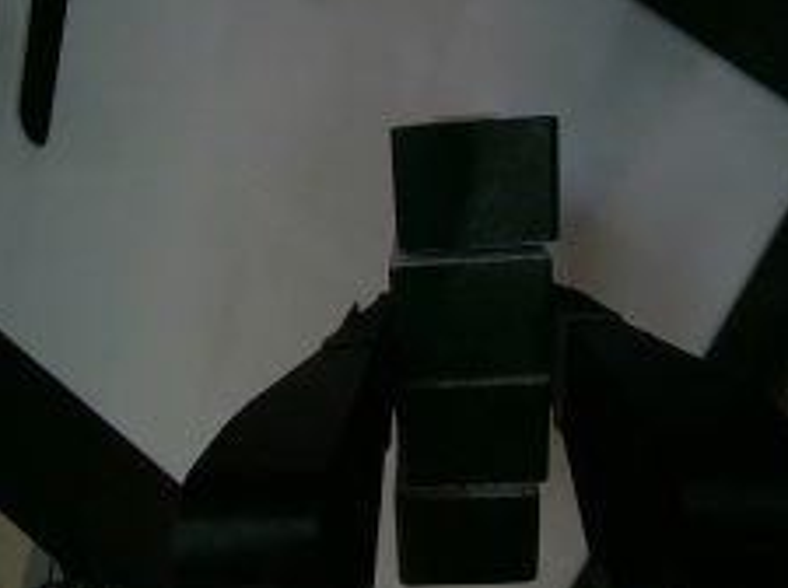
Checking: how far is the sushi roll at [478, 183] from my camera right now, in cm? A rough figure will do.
about 12cm

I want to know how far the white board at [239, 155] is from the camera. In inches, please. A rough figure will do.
about 11in

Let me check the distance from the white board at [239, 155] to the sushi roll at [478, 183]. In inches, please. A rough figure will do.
about 7in

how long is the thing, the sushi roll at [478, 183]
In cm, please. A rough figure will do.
about 4cm

